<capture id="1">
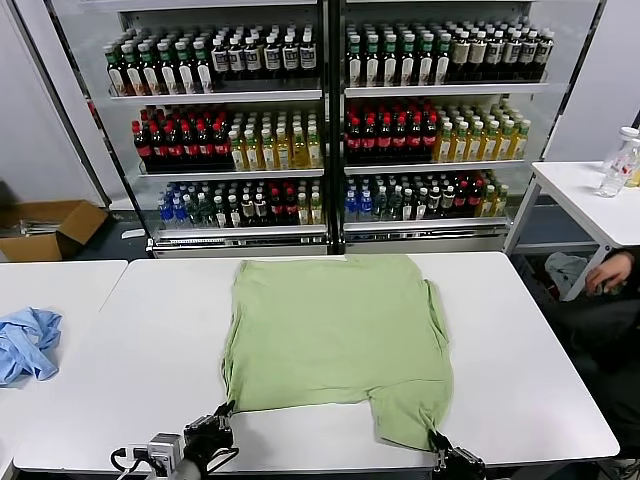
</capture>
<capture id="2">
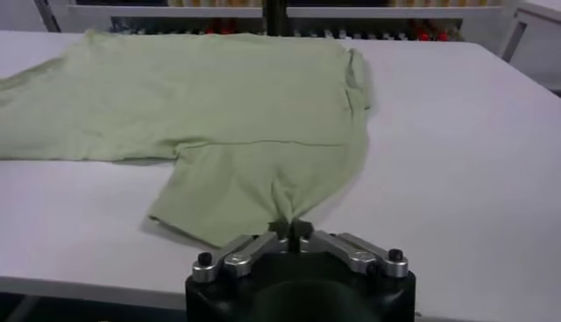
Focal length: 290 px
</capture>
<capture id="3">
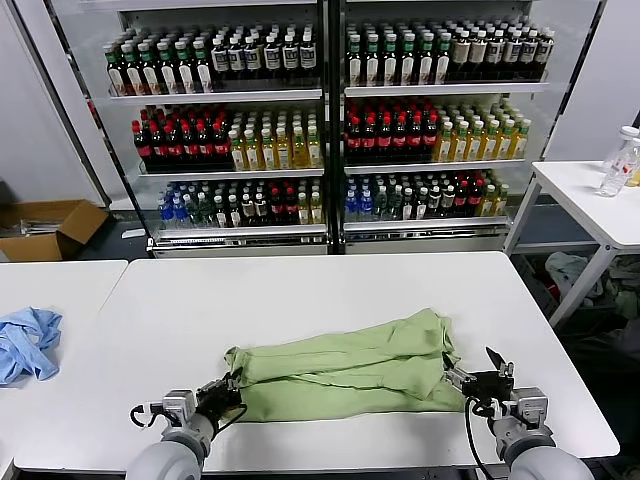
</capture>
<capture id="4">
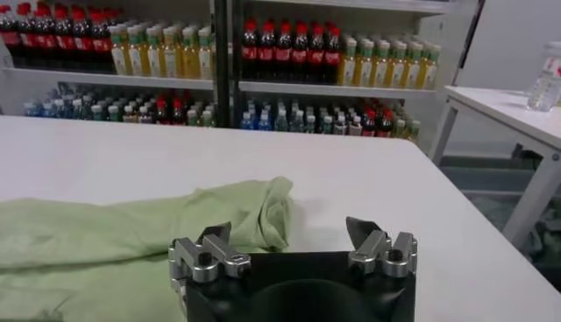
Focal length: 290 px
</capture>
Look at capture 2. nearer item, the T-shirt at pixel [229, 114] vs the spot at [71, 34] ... T-shirt at pixel [229, 114]
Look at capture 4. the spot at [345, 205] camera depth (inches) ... 16
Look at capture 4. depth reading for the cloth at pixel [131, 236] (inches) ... 13
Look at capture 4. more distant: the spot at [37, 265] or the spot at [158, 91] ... spot at [158, 91]
